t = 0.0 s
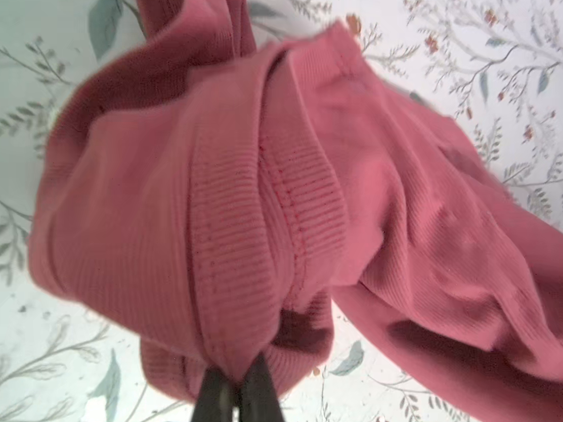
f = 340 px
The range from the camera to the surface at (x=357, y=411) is 9 inches.
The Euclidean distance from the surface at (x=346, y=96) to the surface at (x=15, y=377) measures 7 inches.
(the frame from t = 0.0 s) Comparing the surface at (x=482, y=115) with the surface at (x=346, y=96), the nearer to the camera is the surface at (x=346, y=96).
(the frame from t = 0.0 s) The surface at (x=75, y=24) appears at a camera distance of 6 inches.
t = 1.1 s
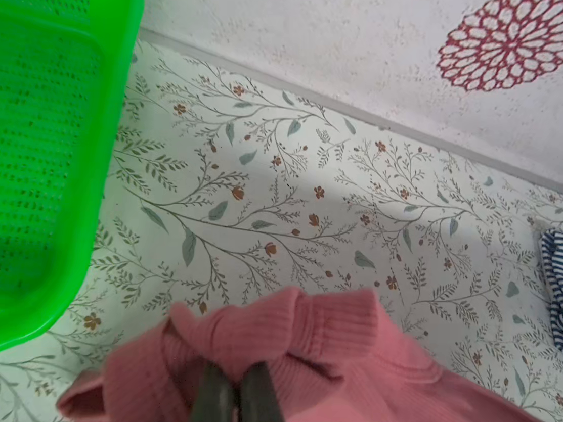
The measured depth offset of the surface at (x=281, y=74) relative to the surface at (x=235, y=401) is 17 inches.
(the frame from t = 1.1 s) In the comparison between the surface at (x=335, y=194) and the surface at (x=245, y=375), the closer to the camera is the surface at (x=245, y=375).
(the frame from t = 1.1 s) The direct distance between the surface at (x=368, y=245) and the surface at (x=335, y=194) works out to 3 inches.
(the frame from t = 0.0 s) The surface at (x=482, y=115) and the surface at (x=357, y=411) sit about 9 inches from each other.
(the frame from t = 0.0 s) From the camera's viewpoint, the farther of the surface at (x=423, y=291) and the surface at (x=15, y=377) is the surface at (x=423, y=291).
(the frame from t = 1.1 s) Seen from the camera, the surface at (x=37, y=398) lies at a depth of 11 inches.
